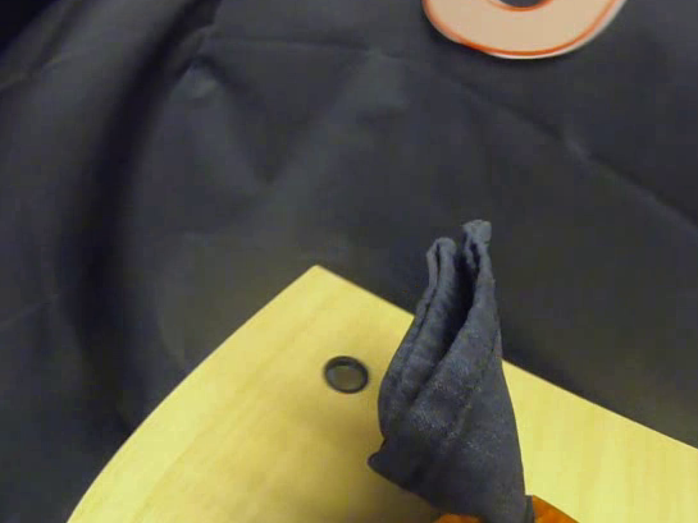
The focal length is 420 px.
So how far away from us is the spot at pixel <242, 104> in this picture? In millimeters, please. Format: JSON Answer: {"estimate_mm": 570}
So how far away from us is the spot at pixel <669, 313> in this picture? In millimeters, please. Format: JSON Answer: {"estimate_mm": 368}
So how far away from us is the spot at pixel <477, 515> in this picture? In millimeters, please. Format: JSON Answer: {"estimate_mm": 103}
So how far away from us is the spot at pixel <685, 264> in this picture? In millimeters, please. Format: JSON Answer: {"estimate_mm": 334}
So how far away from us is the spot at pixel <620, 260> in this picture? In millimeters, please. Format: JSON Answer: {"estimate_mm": 388}
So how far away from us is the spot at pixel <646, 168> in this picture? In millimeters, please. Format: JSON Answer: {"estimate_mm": 329}
